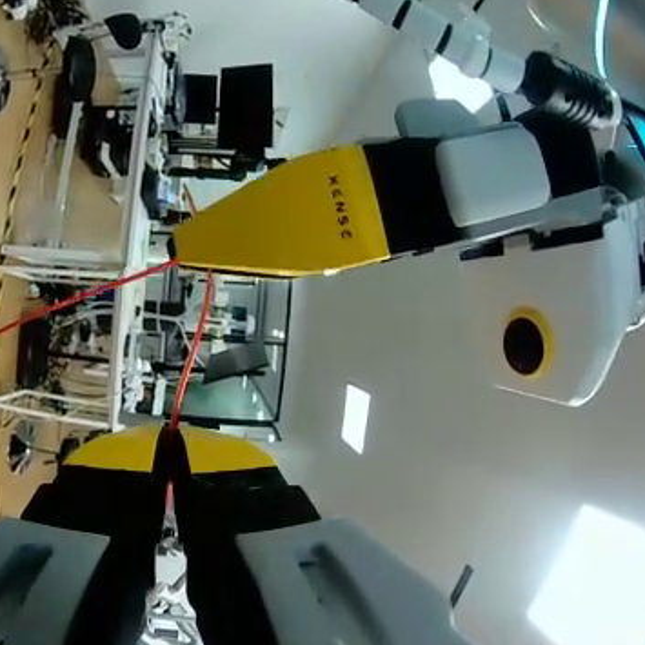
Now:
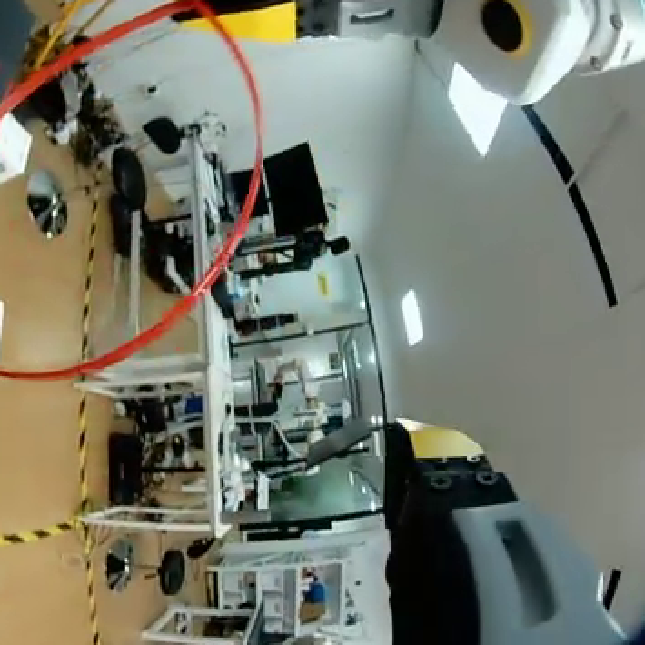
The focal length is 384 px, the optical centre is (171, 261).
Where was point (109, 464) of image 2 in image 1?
[19, 346]
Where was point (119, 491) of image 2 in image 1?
[25, 374]
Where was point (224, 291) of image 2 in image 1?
[153, 194]
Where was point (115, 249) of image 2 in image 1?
[51, 130]
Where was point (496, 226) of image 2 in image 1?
hidden
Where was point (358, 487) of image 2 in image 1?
[250, 394]
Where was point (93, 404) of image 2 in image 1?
[9, 286]
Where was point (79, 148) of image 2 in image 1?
[33, 24]
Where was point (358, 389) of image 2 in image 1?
[266, 304]
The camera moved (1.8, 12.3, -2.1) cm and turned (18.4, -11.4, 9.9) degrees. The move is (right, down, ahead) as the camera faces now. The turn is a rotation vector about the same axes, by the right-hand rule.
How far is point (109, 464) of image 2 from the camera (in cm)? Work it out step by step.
Match in image 1: (19, 346)
Lens distortion: too large to triangulate
Depth by eye ≈ 201.4 cm
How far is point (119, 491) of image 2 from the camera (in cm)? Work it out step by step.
Match in image 1: (25, 374)
Lens distortion: too large to triangulate
Depth by eye ≈ 191.6 cm
